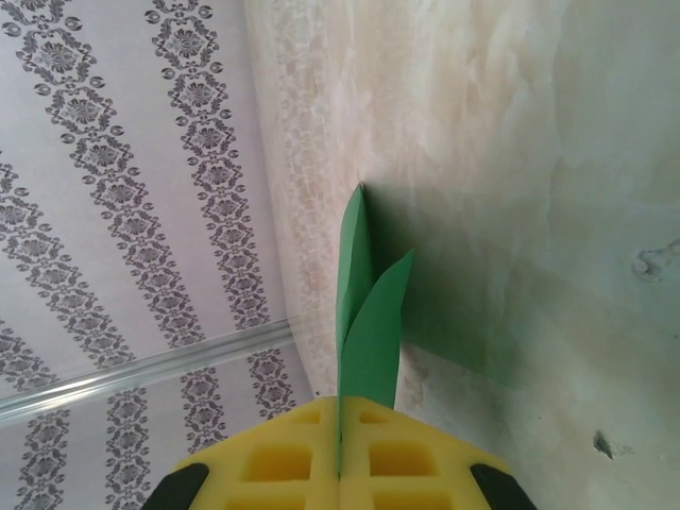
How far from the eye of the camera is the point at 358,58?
203 mm

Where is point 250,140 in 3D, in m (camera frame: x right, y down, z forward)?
(-0.123, -0.162, 0.570)

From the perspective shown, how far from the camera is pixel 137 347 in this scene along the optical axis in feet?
2.543

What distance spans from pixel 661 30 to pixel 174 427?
2.723 ft

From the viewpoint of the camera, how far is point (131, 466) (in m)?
0.697

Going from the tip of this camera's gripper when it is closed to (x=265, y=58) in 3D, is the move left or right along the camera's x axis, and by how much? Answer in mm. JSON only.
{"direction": "left", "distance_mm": 75}

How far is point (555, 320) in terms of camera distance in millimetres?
117

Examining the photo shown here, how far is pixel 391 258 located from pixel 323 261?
16.7cm

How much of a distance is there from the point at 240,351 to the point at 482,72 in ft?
2.615

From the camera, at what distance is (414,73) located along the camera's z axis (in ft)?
0.517

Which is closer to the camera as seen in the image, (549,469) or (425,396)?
(549,469)

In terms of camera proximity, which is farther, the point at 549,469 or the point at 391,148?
the point at 391,148

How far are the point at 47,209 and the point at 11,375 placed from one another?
36.7 cm

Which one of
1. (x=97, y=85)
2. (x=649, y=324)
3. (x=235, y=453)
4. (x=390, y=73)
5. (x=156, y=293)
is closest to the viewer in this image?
(x=235, y=453)

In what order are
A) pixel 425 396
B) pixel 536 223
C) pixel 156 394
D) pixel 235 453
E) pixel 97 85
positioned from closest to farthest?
pixel 235 453, pixel 536 223, pixel 425 396, pixel 97 85, pixel 156 394

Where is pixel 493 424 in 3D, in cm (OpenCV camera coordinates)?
(6.0, 6.5, 16.3)

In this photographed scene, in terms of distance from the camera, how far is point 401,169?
0.616 feet

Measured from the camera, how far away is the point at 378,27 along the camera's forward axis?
0.575 ft

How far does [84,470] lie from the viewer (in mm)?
693

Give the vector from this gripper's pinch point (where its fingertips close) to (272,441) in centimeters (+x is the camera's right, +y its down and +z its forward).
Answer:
(-1.2, -0.4, -2.3)

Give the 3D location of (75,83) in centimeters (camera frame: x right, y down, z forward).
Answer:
(-29.1, -19.3, 45.4)

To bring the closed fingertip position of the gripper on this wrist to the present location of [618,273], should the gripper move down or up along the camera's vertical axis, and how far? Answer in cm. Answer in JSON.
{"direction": "up", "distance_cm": 3.2}

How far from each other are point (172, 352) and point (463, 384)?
0.750m

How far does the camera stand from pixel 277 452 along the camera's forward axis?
71 mm

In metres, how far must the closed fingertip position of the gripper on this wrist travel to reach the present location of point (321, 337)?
0.415

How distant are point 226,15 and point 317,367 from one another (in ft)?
1.522

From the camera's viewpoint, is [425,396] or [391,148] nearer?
[391,148]
